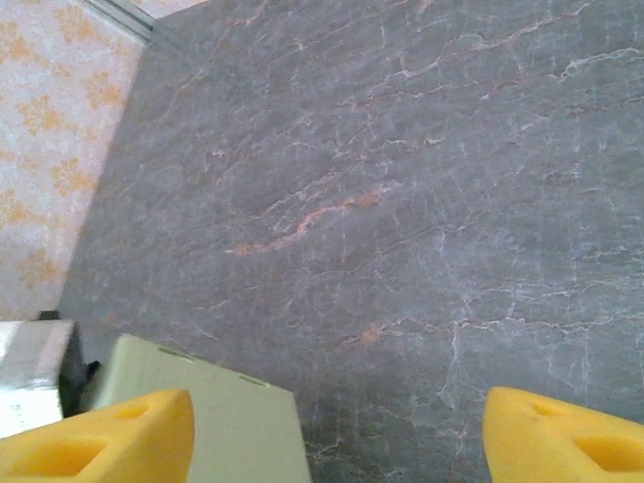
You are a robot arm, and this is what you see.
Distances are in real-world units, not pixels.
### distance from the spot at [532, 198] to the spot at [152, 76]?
583mm

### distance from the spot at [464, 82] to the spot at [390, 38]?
91mm

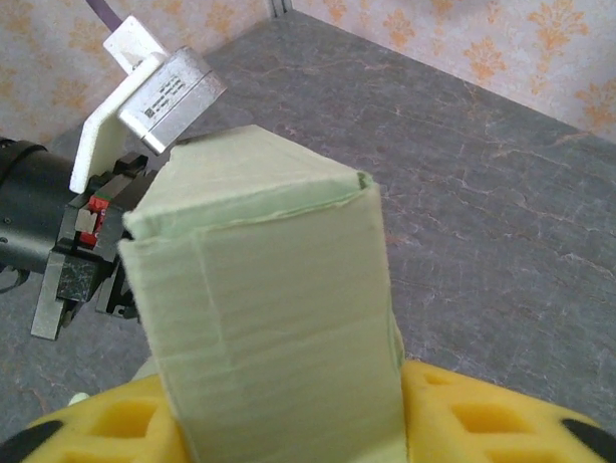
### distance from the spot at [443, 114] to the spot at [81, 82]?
557mm

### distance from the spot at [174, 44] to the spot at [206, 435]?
737mm

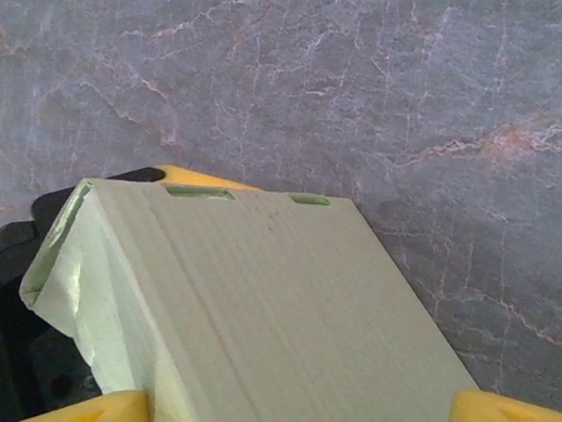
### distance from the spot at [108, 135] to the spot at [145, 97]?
39mm

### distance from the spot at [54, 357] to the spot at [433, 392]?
97mm

